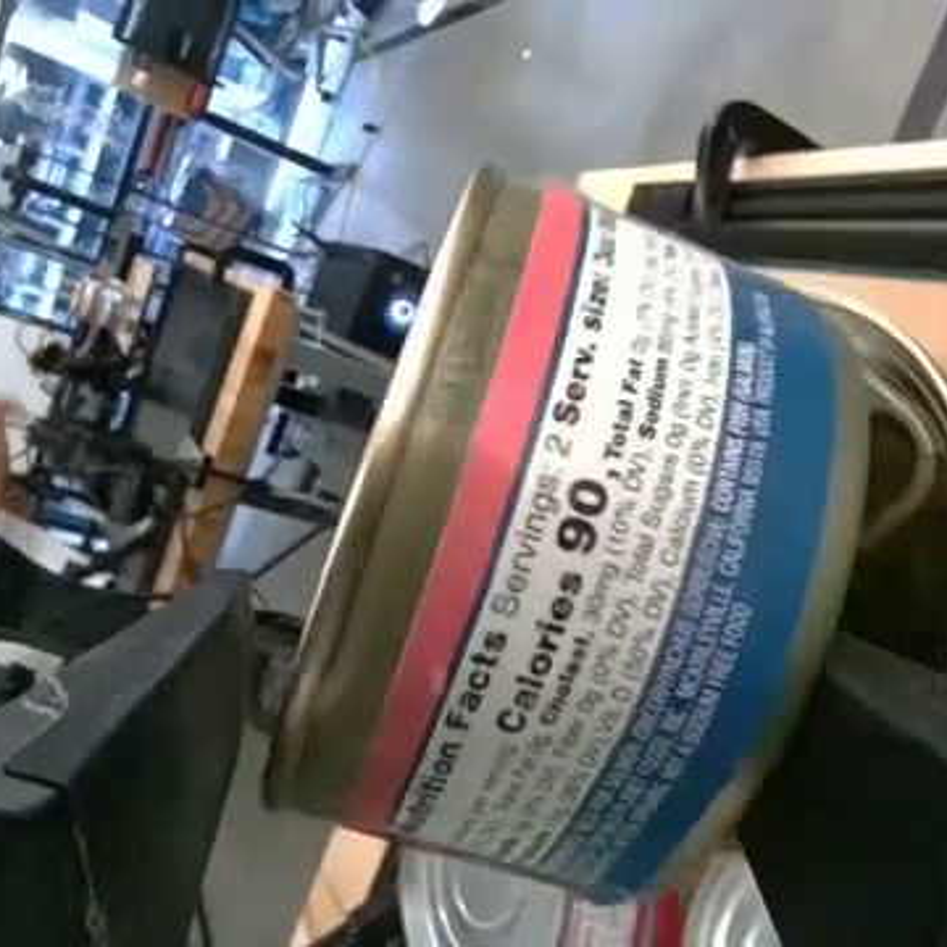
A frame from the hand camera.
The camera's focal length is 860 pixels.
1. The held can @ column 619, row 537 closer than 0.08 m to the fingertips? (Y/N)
Y
